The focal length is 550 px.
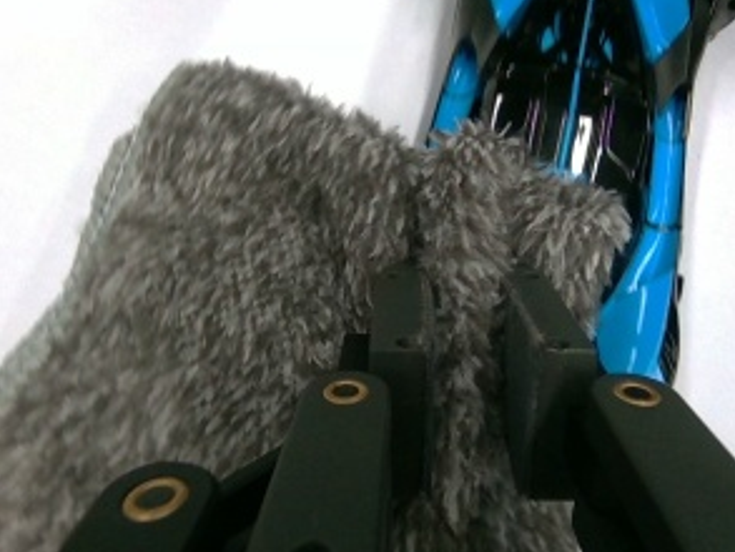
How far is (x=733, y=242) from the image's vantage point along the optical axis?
142 millimetres

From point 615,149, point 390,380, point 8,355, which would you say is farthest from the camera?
point 8,355

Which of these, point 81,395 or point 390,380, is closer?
point 390,380

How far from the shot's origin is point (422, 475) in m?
0.074

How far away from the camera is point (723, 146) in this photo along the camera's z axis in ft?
0.496

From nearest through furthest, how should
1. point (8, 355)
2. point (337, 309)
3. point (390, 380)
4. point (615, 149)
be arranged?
point (390, 380), point (337, 309), point (615, 149), point (8, 355)

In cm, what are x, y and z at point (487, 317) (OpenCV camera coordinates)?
(1.9, 0.7, 8.7)

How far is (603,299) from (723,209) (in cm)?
7.0

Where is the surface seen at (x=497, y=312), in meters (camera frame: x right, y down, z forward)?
(0.021, 0.006, 0.087)

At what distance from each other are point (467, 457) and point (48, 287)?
5.10 inches

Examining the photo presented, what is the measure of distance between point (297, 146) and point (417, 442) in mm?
67

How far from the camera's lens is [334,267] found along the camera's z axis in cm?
10.3

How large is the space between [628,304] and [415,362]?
56 millimetres

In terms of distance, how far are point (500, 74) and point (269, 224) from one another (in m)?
0.072

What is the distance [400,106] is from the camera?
0.537ft

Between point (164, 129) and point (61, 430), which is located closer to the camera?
point (61, 430)

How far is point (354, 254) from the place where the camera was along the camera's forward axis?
3.96 inches

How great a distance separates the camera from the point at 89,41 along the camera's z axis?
18.1 cm

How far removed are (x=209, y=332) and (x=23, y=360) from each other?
4.8cm

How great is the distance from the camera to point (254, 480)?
2.58 inches

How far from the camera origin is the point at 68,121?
172 millimetres

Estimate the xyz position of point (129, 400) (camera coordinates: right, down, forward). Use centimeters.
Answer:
(-4.4, 2.3, 10.5)

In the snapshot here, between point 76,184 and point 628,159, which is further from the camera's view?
point 76,184
